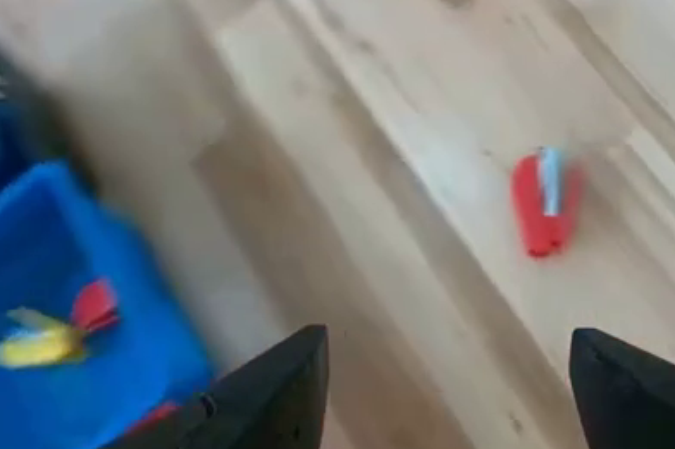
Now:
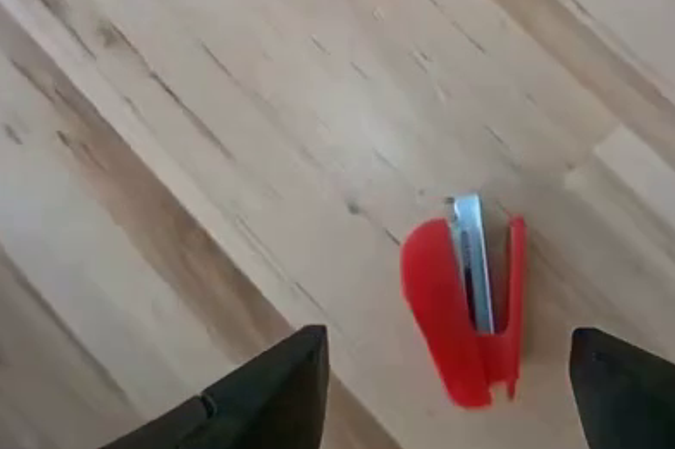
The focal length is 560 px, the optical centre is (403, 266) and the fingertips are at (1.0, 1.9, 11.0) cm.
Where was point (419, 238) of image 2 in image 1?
[520, 166]
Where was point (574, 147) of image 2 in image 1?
[614, 134]
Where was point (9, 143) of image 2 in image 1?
[295, 94]
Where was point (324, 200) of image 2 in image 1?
[470, 147]
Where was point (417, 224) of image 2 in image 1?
[520, 158]
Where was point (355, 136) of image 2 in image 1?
[492, 114]
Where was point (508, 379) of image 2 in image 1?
[561, 244]
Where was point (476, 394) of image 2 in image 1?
[540, 244]
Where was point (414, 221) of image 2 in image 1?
[518, 158]
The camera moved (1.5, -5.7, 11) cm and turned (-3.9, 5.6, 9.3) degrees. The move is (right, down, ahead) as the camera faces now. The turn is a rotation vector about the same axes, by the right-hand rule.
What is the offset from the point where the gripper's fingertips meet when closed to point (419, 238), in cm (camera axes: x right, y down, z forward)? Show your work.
In image 1: (520, 166)
Lens distortion: small
With the camera's turn undone = (520, 166) rotated by (3.9, -5.6, -9.3) degrees = (445, 115)
Parallax in y = 115 - 238 = -123 px
Pixels from centre = 115 - 266 = -151 px
Depth = (focal length * move down - pixels from centre * move ahead) / parallax = (560 * (-5.7) - (-151) * 11) / (-123) = (-3192 - (-1661)) / (-123) = -1531 / (-123) = 12.4 cm
Right of the camera = (x - centre x) * depth / focal length = (419 - 403) * 12.4 / 560 = 0.4 cm
Down from the camera = (y - centre y) * depth / focal length = (238 - 266) * 12.4 / 560 = -0.6 cm
Offset = (right, down, depth) - fingertips = (0.4, -0.6, 12.4) - (1.0, 1.9, 11.0) = (-0.6, -2.5, 1.4) cm
Is that point where the fingertips would close? no
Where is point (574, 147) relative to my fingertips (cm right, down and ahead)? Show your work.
In image 1: (614, 134)
Lens distortion: small
With the camera's turn undone = (614, 134) rotated by (3.9, -5.6, -9.3) degrees = (531, 70)
Parallax in y = 70 - 147 = -77 px
Pixels from centre = 70 - 266 = -196 px
Depth = (focal length * move down - pixels from centre * move ahead) / parallax = (560 * (-5.7) - (-196) * 11) / (-77) = (-3192 - (-2156)) / (-77) = -1036 / (-77) = 13.5 cm
Right of the camera = (x - centre x) * depth / focal length = (574 - 403) * 13.5 / 560 = 4.1 cm
Down from the camera = (y - centre y) * depth / focal length = (147 - 266) * 13.5 / 560 = -2.9 cm
Offset = (right, down, depth) - fingertips = (4.1, -2.9, 13.5) - (1.0, 1.9, 11.0) = (3.1, -4.8, 2.5) cm
Is that point where the fingertips would close? no
